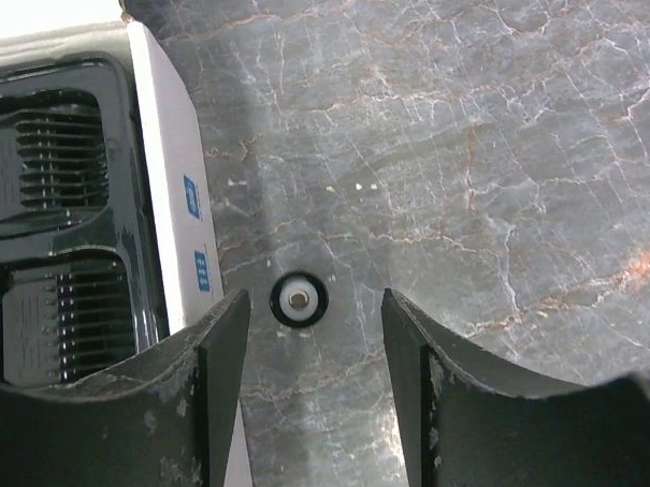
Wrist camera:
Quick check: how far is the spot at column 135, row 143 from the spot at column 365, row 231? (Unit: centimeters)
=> 10.4 centimeters.
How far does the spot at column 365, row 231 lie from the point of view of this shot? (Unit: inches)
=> 7.8 inches.
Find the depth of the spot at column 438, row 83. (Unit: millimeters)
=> 206 millimeters.
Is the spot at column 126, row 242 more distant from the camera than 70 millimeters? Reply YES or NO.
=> YES.
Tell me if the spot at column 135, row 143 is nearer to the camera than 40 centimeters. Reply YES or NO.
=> YES.
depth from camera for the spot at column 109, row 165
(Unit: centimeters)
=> 14.6 centimeters.
